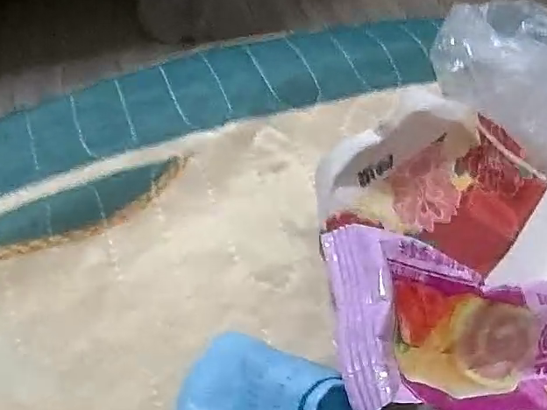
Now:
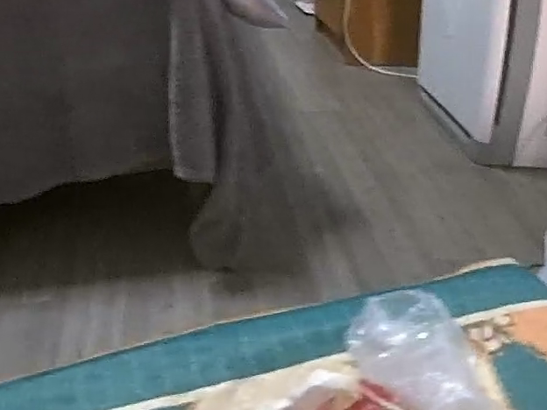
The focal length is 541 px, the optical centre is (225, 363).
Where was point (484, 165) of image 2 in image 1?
out of view
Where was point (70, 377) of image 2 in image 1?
out of view
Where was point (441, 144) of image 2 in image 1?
out of view
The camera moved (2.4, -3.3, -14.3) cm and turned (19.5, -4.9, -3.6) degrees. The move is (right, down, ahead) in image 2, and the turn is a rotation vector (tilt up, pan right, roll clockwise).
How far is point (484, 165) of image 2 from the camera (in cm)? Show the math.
In image 1: out of view, so can't triangulate
Estimated depth ≈ 99.3 cm
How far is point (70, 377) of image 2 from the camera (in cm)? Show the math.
In image 1: out of view, so can't triangulate
Estimated depth ≈ 35.8 cm
